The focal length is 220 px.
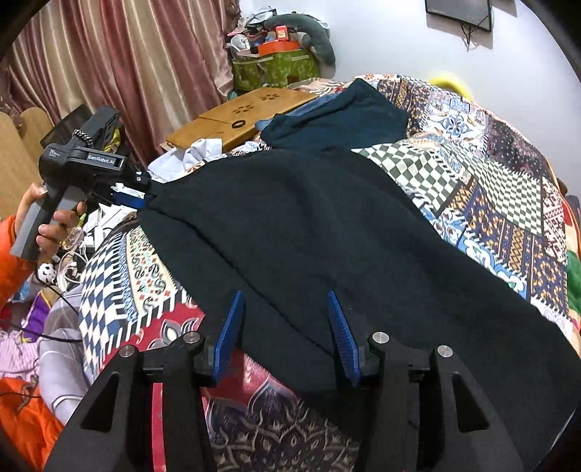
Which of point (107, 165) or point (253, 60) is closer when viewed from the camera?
point (107, 165)

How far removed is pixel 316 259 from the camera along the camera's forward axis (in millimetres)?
155

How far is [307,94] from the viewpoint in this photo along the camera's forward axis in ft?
2.391

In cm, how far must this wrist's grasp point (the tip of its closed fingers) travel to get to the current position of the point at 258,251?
4.5

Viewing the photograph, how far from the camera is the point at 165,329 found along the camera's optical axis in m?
0.117

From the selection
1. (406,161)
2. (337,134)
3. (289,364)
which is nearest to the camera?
(289,364)

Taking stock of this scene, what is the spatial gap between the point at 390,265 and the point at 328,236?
52mm

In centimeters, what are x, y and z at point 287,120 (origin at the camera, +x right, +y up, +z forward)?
(0.7, 27.0, 45.1)

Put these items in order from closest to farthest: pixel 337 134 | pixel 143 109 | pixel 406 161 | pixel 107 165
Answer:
pixel 107 165
pixel 406 161
pixel 337 134
pixel 143 109

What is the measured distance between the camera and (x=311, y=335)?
0.120 metres

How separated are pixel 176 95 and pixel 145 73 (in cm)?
30.9

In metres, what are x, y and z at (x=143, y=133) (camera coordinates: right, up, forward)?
(-0.998, 0.766, 1.229)

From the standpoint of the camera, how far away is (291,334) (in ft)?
0.399

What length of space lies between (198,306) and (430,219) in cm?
25.7

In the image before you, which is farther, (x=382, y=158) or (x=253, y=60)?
(x=253, y=60)

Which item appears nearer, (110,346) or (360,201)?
(110,346)

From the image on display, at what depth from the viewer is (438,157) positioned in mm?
273

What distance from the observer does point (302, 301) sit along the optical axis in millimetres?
135

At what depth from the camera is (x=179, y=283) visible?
0.452ft

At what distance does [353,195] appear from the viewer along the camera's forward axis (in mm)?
186

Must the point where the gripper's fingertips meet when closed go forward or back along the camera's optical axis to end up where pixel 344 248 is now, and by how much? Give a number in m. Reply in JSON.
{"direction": "forward", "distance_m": 0.029}

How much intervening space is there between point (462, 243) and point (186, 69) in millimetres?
1821

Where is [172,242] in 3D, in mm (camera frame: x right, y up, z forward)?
(-91, -1, 167)

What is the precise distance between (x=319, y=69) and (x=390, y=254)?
1834 millimetres

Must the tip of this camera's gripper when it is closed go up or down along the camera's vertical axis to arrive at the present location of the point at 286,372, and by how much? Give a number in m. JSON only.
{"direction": "down", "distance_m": 0.032}

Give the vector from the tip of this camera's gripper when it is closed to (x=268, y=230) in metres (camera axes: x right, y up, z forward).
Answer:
(-0.013, 0.045, 0.041)

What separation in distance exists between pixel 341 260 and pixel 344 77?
1771 millimetres
